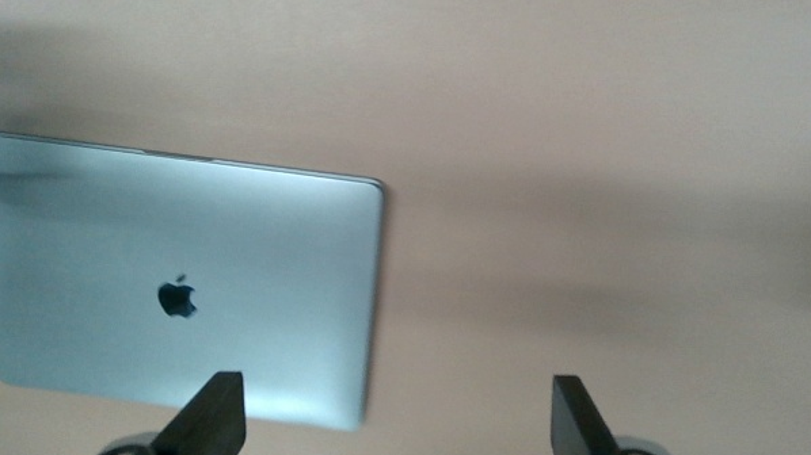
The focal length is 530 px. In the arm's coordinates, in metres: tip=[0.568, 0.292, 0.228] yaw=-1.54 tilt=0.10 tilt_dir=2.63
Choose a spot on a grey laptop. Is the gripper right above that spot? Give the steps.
Grey laptop: pixel (160, 271)
Going straight down, the gripper lands at: (436, 212)
Gap right in the picture ≈ -0.213 m
Gap up in the picture ≈ -0.045 m
Picture right, in the arm's axes = (cos(yaw), sin(yaw)) = (cos(-1.54), sin(-1.54)) = (0.031, -1.000)
Picture up, in the arm's axes = (-sin(yaw), cos(yaw)) = (1.000, 0.031)
Move = gap right · picture right + gap up · picture up = -0.213 · (0.031, -1.000) + (-0.045) · (1.000, 0.031) = (-0.052, 0.212) m
New position = tip + move = (0.568, 0.292) + (-0.052, 0.212) = (0.516, 0.504) m
Distance to move = √((-0.052)² + 0.212²) = 0.218 m
Lined up (within 0.02 m)? 0.218 ≥ 0.02, so no
